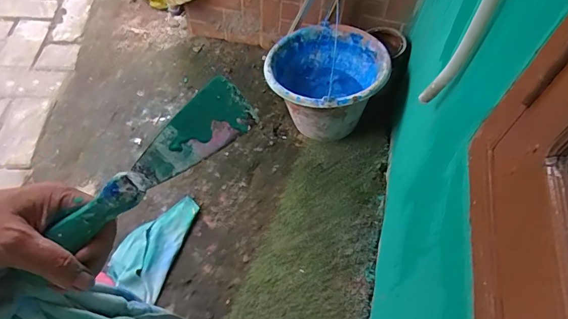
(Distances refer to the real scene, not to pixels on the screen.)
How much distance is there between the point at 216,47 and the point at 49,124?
49.0 cm

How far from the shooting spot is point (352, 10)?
105.8 cm

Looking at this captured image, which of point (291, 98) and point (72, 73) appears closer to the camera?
point (291, 98)

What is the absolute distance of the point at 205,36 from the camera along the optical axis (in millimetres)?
1189

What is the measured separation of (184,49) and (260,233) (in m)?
0.67

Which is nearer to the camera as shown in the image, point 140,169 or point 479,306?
point 140,169

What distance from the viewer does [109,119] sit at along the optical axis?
3.287 ft

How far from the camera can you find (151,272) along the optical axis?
30.12 inches

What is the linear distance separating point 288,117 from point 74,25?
76.8cm

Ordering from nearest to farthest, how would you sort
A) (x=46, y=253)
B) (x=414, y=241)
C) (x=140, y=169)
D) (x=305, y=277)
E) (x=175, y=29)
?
(x=46, y=253)
(x=140, y=169)
(x=414, y=241)
(x=305, y=277)
(x=175, y=29)

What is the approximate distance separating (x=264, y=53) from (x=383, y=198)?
1.828 ft

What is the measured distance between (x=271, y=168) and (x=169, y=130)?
2.052 ft

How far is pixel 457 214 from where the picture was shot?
442mm

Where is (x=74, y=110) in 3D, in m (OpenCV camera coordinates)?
(-0.538, -0.124, 1.020)

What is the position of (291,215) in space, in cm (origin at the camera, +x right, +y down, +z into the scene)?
(1.7, 12.1, 84.1)

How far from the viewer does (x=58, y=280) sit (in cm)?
26.1

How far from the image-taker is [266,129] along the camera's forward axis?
98.9 centimetres

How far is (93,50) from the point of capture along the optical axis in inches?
47.14

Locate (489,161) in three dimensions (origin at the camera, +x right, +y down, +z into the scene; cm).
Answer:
(20.4, 0.2, 39.0)

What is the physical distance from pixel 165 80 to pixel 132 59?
0.14 m

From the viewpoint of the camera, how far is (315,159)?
92.7cm

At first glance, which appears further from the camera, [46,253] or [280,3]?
[280,3]

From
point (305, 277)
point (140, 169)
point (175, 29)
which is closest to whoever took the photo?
point (140, 169)
